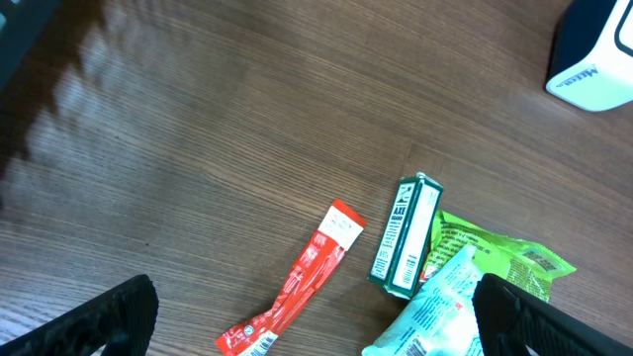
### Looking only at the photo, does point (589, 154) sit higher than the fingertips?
Yes

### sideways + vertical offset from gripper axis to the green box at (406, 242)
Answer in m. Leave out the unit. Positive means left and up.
[-0.070, -0.084]

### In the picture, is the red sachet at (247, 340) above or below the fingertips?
Below

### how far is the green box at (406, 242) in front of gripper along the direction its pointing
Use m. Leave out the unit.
0.134

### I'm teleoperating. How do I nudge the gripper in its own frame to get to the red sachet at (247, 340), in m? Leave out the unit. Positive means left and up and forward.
[0.051, -0.139, 0.089]

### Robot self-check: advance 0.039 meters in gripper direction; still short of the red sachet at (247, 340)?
Yes

